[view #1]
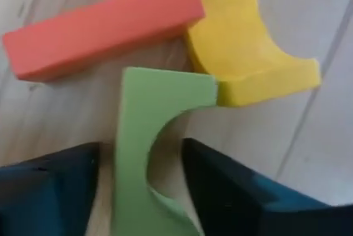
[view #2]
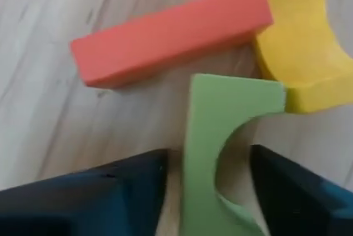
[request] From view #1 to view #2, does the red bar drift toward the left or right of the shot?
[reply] right
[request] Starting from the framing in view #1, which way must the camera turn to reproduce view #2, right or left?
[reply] left
